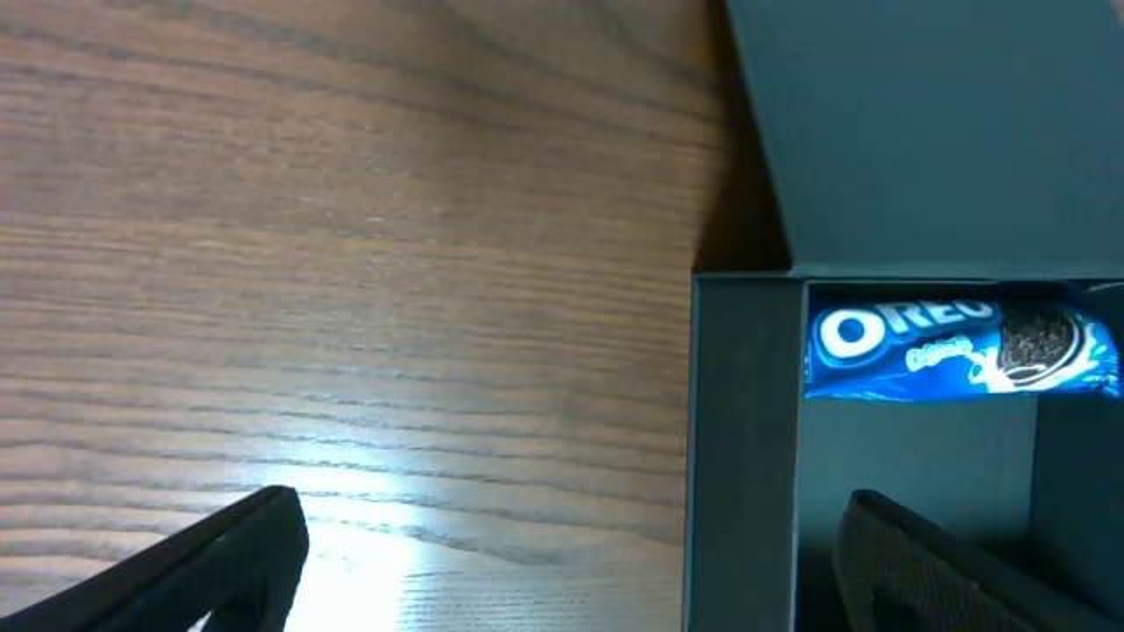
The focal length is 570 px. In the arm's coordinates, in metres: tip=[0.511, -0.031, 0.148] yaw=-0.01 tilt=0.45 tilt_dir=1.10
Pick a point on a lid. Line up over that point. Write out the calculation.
Lid: pixel (938, 104)
Where the gripper would land: (488, 374)
Gap right in the picture ≈ 0.171 m
Gap up in the picture ≈ 0.111 m
Picture right, in the arm's axes = (cos(yaw), sin(yaw)) = (cos(-0.01), sin(-0.01)) = (1.000, -0.010)
Picture up, in the arm's axes = (-sin(yaw), cos(yaw)) = (0.010, 1.000)
Move = gap right · picture right + gap up · picture up = 0.171 · (1.000, -0.010) + 0.111 · (0.010, 1.000) = (0.172, 0.109) m
New position = tip + move = (0.511, -0.031) + (0.172, 0.109) = (0.683, 0.078) m
Length of the move = √(0.172² + 0.109²) = 0.204 m
Lined up to begin with (within 0.02 m)? 0.204 ≥ 0.02, so no
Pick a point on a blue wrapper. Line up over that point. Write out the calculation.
Blue wrapper: pixel (926, 350)
Where the gripper would land: (488, 374)
Gap right in the picture ≈ 0.176 m
Gap up in the picture ≈ 0.013 m
Picture right, in the arm's axes = (cos(yaw), sin(yaw)) = (cos(-0.01), sin(-0.01)) = (1.000, -0.010)
Picture up, in the arm's axes = (-sin(yaw), cos(yaw)) = (0.010, 1.000)
Move = gap right · picture right + gap up · picture up = 0.176 · (1.000, -0.010) + 0.013 · (0.010, 1.000) = (0.176, 0.011) m
New position = tip + move = (0.511, -0.031) + (0.176, 0.011) = (0.687, -0.020) m
Length of the move = √(0.176² + 0.011²) = 0.176 m
Lined up to begin with (within 0.02 m)? 0.176 ≥ 0.02, so no
